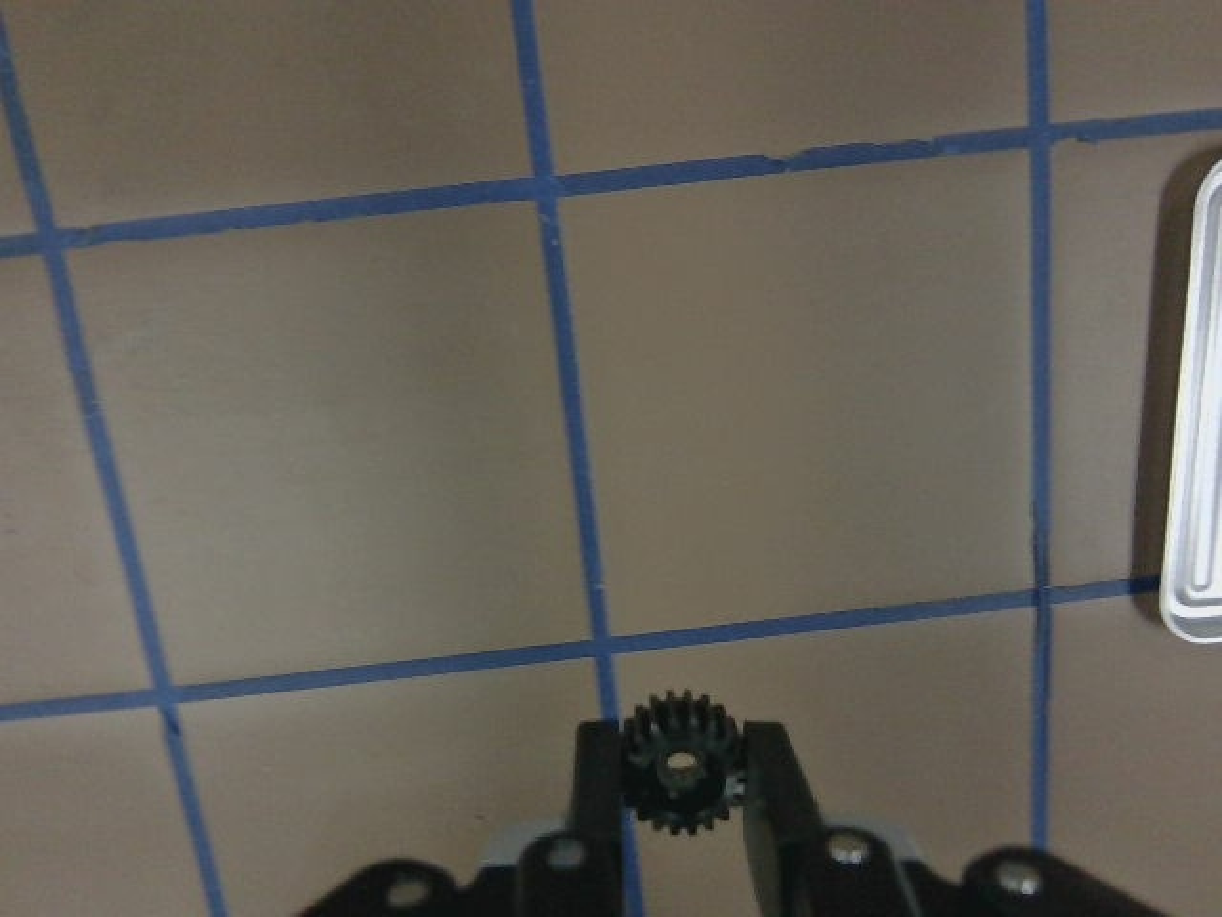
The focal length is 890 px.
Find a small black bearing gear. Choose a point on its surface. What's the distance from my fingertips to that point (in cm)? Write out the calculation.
Where the fingertips would meet: at (680, 778), depth ≈ 16.0 cm
Small black bearing gear: at (680, 740), depth ≈ 14.7 cm
Forward = object depth - fingertip depth = 14.7 - 16.0 = -1.3 cm
Right of the fingertips ≈ -0.1 cm
Down from the fingertips ≈ -1.1 cm
Distance = √(forward² + right² + down²) = √((-1.3)² + (-0.1)² + (-1.1)²) = 1.7 cm
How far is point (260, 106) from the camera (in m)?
0.413
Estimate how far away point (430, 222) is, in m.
0.428
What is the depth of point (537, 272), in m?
0.435
